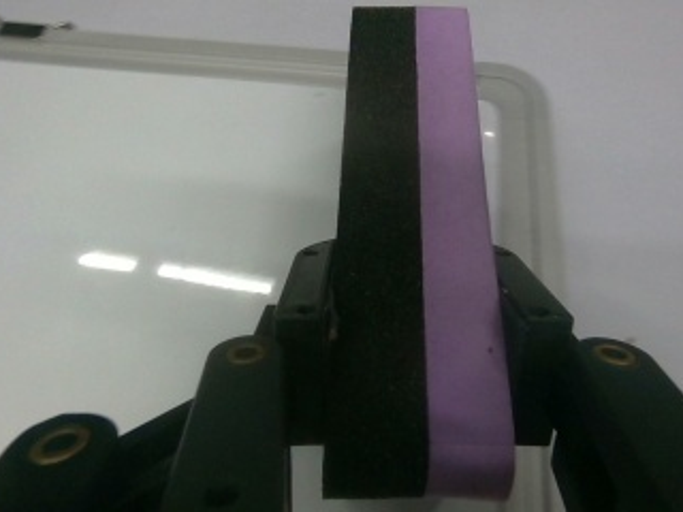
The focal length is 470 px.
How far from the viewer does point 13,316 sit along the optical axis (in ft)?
0.443

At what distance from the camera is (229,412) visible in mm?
59

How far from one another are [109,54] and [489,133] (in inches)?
5.73

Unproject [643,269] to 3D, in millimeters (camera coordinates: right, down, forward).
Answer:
(94, 4, 140)

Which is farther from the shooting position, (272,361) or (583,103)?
(583,103)

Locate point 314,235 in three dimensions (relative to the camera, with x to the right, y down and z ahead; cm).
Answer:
(-0.8, -0.6, 14.3)

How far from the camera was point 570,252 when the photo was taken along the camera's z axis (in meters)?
0.144

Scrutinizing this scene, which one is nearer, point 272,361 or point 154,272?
point 272,361

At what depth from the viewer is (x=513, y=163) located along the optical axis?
0.491 feet

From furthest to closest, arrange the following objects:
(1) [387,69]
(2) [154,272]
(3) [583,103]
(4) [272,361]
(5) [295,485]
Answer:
(3) [583,103] > (2) [154,272] > (1) [387,69] > (5) [295,485] > (4) [272,361]

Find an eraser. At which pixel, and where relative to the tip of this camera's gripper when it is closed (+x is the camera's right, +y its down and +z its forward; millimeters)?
(421,265), offset (3, -5, -25)

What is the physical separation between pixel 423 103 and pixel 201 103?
92 millimetres

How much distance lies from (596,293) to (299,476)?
10.2 cm

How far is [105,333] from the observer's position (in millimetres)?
132

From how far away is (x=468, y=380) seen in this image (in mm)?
75

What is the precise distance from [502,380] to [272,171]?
10.5 cm

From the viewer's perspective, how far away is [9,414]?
4.84 inches

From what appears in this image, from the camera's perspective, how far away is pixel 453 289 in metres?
0.084
